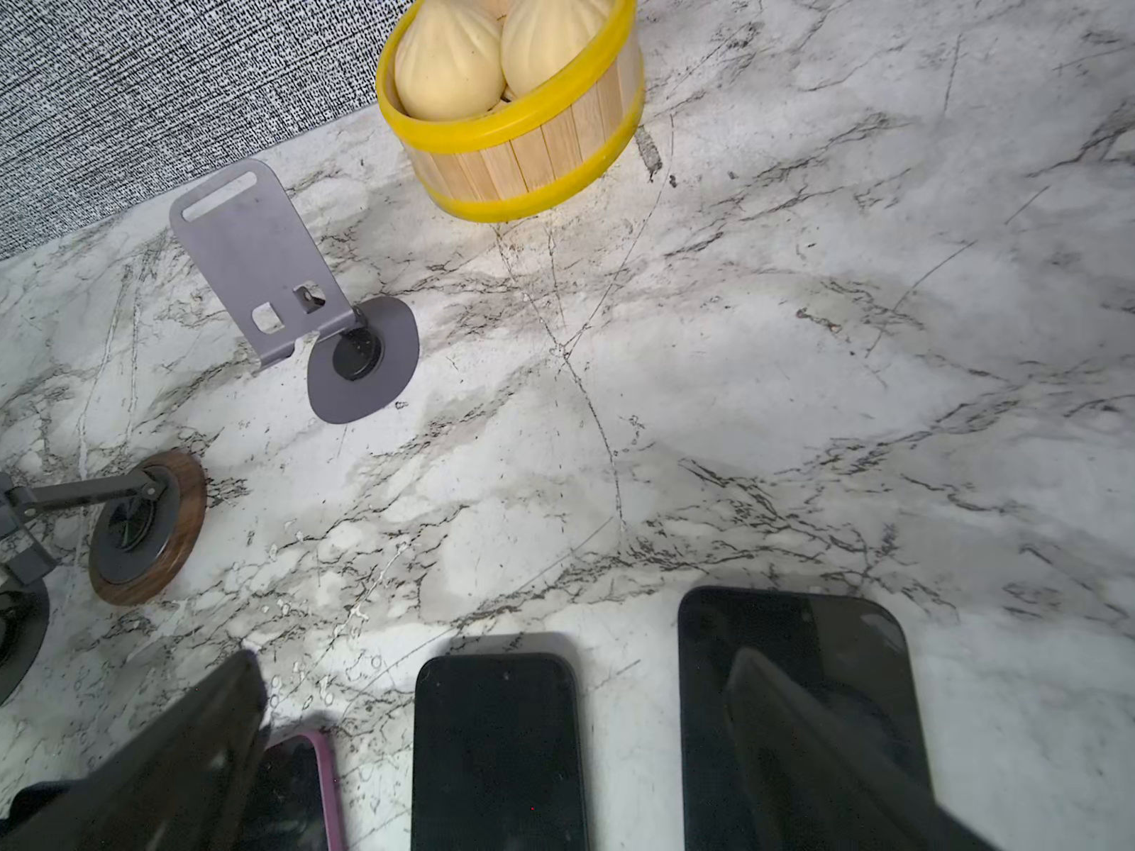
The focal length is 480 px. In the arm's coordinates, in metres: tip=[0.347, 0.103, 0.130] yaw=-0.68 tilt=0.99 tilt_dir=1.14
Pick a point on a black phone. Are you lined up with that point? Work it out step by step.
Black phone: at (493, 751)
Where the gripper would land if lowered straight down: (603, 682)
Error right in the image: about -0.045 m
Error up in the image: about -0.024 m
Image right, in the arm's axes = (cos(yaw), sin(yaw)) = (cos(-0.68), sin(-0.68)) = (0.778, -0.629)
Image up, in the arm's axes = (-sin(yaw), cos(yaw)) = (0.629, 0.778)
Move = error right * image right + error up * image up = -0.045 * (0.778, -0.629) + (-0.024) * (0.629, 0.778) = (-0.050, 0.010) m
New position = tip + move = (0.347, 0.103) + (-0.050, 0.010) = (0.297, 0.113) m
Length of the move = sqrt((-0.050)^2 + 0.010^2) = 0.051 m
Lined up (within 0.02 m)? 0.051 >= 0.02, so no
